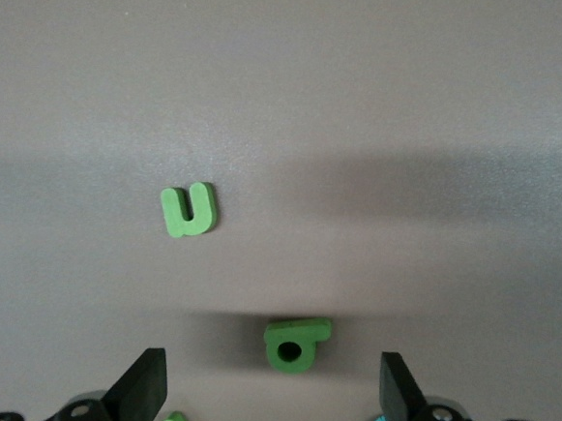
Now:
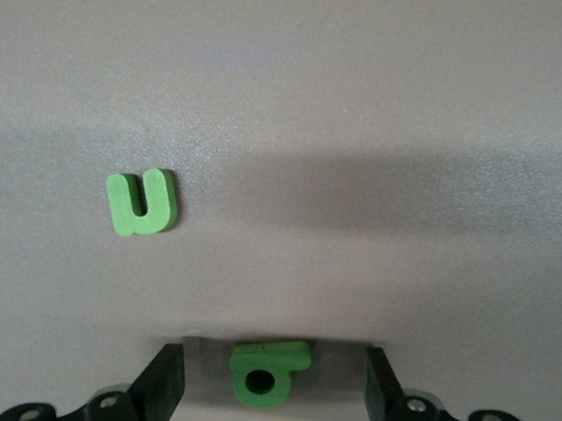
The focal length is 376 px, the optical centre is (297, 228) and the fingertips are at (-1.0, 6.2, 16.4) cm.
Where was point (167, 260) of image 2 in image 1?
[210, 256]
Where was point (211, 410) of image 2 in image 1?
[250, 376]
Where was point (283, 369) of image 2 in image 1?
[308, 341]
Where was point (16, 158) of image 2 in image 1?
[88, 179]
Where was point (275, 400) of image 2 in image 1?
[302, 366]
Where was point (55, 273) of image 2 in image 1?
[120, 270]
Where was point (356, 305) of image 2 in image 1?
[366, 286]
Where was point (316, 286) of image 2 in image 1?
[332, 272]
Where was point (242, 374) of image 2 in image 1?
[274, 345]
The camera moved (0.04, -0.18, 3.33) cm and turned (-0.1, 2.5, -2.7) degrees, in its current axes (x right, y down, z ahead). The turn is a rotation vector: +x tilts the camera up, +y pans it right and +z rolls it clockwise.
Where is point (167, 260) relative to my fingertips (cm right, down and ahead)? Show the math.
In image 1: (210, 256)
Lens distortion: small
With the camera's turn undone = (210, 256) rotated by (0.1, -2.5, 2.7) degrees = (191, 251)
Shift in x = 191 - 167 = 24 px
Pixels from centre = 191 - 297 = -106 px
Depth = (focal length · move right - pixels from centre · move ahead) / shift = (376 · 0.04 - (-106) · 3.33) / 24 = (15.04 - (-352.98)) / 24 = 368.02 / 24 = 15.3 cm
Right of the camera = (x - centre x) · depth / focal length = (167 - 297) · 15.3 / 376 = -5.3 cm
Down from the camera = (y - centre y) · depth / focal length = (260 - 228) · 15.3 / 376 = 1.3 cm
From the fingertips = (right, down, depth) - fingertips = (-5.3, 1.3, 15.3) - (-1.0, 6.2, 16.4) = (-4.3, -4.9, -1.1) cm
Between the fingers? no
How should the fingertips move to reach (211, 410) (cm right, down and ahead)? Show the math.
In image 1: (250, 376)
Lens distortion: small
With the camera's turn undone = (250, 376) rotated by (0.1, -2.5, 2.7) degrees = (226, 373)
Shift in y = 373 - 410 = -37 px
Pixels from centre = 373 - 228 = 145 px
Depth = (focal length · move down - pixels from centre · move ahead) / shift = (376 · (-0.18) - 145 · 3.33) / (-37) = (-67.68 - 482.85) / (-37) = -550.53 / (-37) = 14.9 cm
Right of the camera = (x - centre x) · depth / focal length = (211 - 297) · 14.9 / 376 = -3.4 cm
Down from the camera = (y - centre y) · depth / focal length = (410 - 228) · 14.9 / 376 = 7.2 cm
From the fingertips = (right, down, depth) - fingertips = (-3.4, 7.2, 14.9) - (-1.0, 6.2, 16.4) = (-2.4, 1.0, -1.5) cm
Between the fingers? maybe
